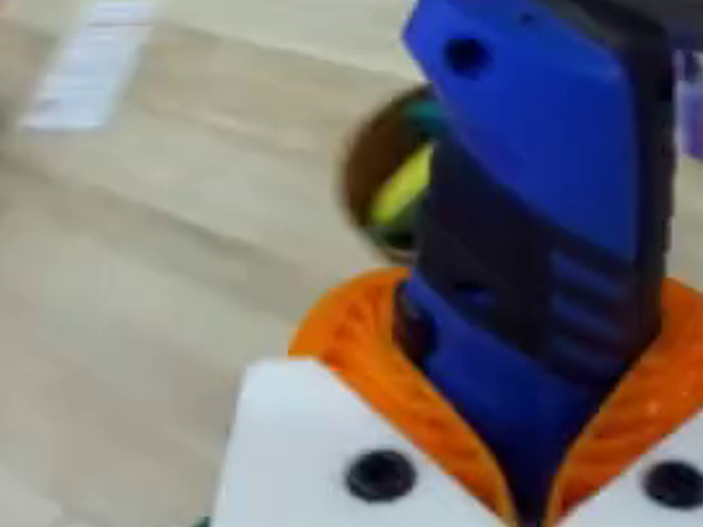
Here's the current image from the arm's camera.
whether the spot at pixel column 691, row 32 is farther from the viewer than the spot at pixel column 408, row 232 yes
the depth at the spot at pixel column 224, row 263? 30.0 inches
distance from camera to the spot at pixel column 203, row 201? 31.6 inches
I want the one farther from the camera, the spot at pixel column 398, row 247 or the spot at pixel column 42, row 255. the spot at pixel column 42, row 255
Depth reading at the spot at pixel column 73, row 471? 28.0 inches
Please determine how far apart the spot at pixel column 203, row 201 and the spot at pixel column 398, row 247 are. 9.8 inches
